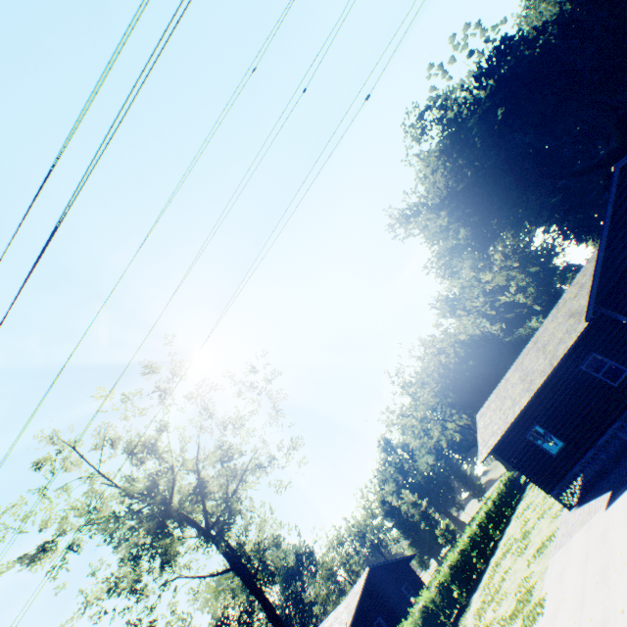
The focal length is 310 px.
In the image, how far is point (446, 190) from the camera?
40500 mm

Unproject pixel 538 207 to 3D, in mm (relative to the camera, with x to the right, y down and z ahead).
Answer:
(28194, -13329, 39312)

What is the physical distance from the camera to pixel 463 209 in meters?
38.8

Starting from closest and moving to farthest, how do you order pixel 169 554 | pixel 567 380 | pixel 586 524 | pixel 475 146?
pixel 586 524 < pixel 567 380 < pixel 169 554 < pixel 475 146

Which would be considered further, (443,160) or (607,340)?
(443,160)

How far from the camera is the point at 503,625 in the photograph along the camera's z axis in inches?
538

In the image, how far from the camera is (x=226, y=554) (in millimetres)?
19188

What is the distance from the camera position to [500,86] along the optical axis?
32.5 meters

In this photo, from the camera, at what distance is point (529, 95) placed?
31.2 metres

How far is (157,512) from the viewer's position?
57.1 feet

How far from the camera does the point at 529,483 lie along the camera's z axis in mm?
39312

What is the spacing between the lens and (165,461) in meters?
19.8

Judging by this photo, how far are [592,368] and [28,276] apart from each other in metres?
32.5

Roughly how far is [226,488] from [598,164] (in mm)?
50219

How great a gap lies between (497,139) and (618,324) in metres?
27.2

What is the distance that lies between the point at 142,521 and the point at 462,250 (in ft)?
147

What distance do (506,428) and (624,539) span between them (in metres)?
8.11

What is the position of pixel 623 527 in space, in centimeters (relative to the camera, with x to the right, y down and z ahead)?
(1061, 732, 1073)

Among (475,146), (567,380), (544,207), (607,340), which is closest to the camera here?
(607,340)

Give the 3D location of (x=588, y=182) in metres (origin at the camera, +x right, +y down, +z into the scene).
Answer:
(35.91, -17.09, 40.97)

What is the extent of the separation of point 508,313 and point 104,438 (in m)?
57.4

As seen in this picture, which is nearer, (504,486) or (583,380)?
(583,380)
